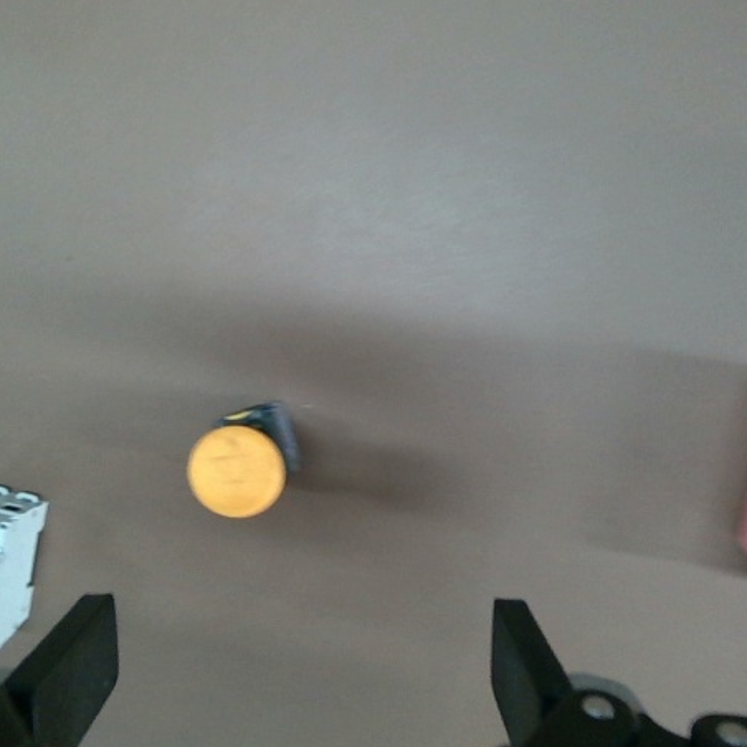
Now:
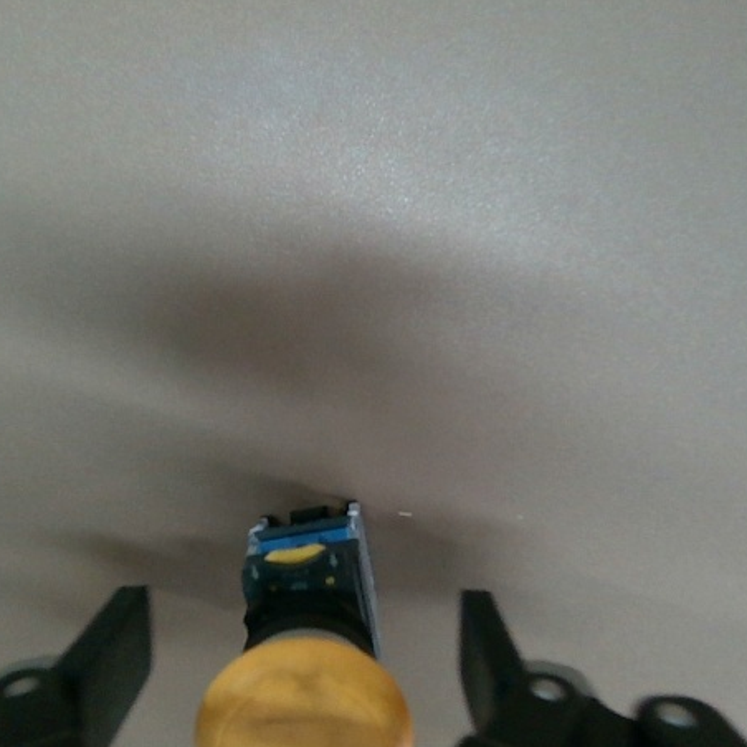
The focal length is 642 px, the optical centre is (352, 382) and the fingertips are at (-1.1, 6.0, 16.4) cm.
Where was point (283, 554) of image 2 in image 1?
[233, 418]
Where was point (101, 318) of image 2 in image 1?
[147, 343]
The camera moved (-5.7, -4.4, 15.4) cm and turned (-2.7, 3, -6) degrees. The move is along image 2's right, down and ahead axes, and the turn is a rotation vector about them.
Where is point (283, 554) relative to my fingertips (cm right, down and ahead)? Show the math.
Match in image 1: (233, 418)
Lens distortion: small
With the camera's turn undone = (233, 418) rotated by (2.7, -3, 6) degrees = (196, 373)
Shift in y = 373 − 554 = -181 px
Pixels from centre = 373 − 382 = -9 px
Depth = (focal length × move down − pixels from centre × move ahead) ÷ shift = (642 × (-4.4) − (-9) × 15.4) ÷ (-181) = (-2824.8 − (-138.6)) ÷ (-181) = -2686.2 ÷ (-181) = 14.8 cm
Right of the camera = (x − centre x) × depth ÷ focal length = (283 − 352) × 14.8 ÷ 642 = -1.6 cm
Down from the camera = (y − centre y) × depth ÷ focal length = (554 − 382) × 14.8 ÷ 642 = 4.0 cm
Offset = (right, down, depth) − fingertips = (-1.6, 4.0, 14.8) − (-1.1, 6.0, 16.4) = (-0.5, -2.0, -1.6) cm
Between the fingers? no
